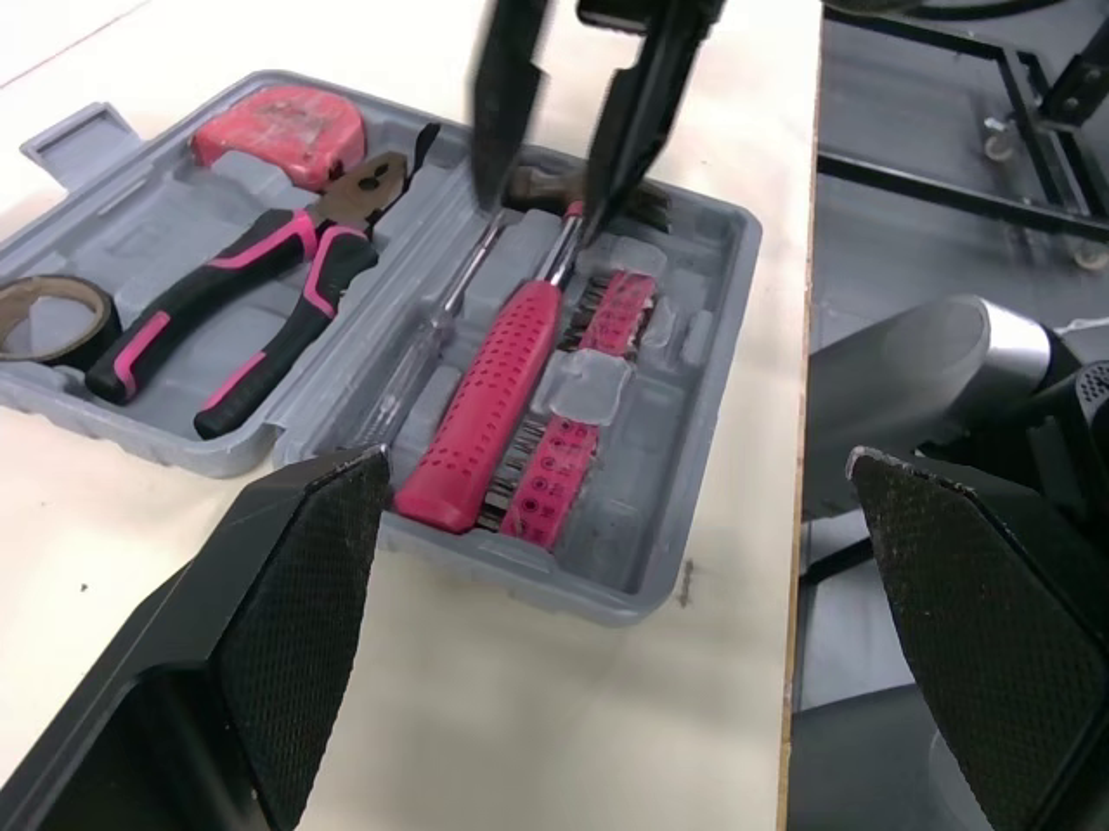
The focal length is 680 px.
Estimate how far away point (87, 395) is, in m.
0.204
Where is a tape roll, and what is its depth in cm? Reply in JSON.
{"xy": [52, 312], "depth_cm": 22.0}
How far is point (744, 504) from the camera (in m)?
0.222
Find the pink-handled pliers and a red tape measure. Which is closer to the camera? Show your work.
Pink-handled pliers: at (321, 298), depth ≈ 23.5 cm
Red tape measure: at (286, 127), depth ≈ 28.8 cm
Compare the depths: 23.5 < 28.8
Closer: pink-handled pliers
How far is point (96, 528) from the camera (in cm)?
18.3
